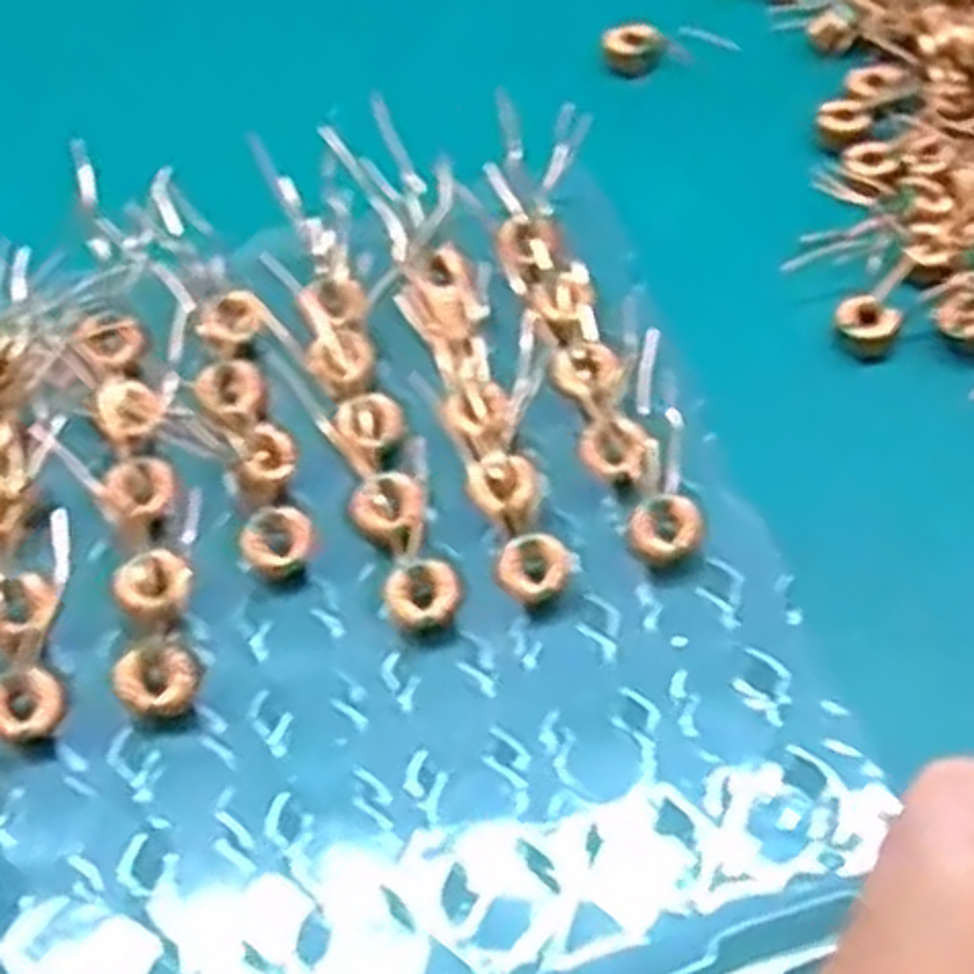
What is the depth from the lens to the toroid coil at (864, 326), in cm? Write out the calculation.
Edges: (833, 310), (895, 341)
Real size across the view ≈ 2.4 cm
Size in the image = √((895 - 833)² + (341 - 310)²) = 69 px
Focal length ≈ 1270 px
Depth = focal length × real size / size in the image = 1270 × 2.4 / 69 = 44.2 cm
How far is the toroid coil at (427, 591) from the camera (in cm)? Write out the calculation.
Edges: (382, 596), (462, 596)
Real size across the view ≈ 2.4 cm
Size in the image = 462 - 382 = 80 px
Depth = focal length × real size / size in the image = 1270 × 2.4 / 80 = 38.1 cm
